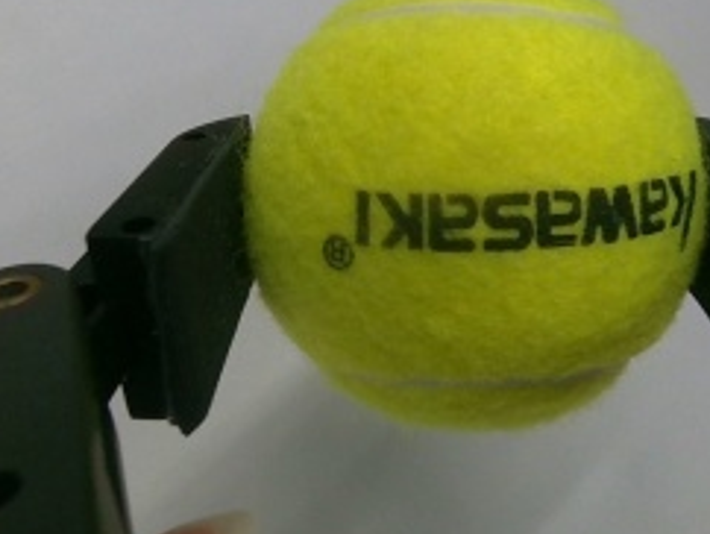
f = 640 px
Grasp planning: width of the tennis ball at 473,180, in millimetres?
Best guess: 52 mm.
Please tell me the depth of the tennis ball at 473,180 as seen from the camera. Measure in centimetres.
Approximately 6 cm.
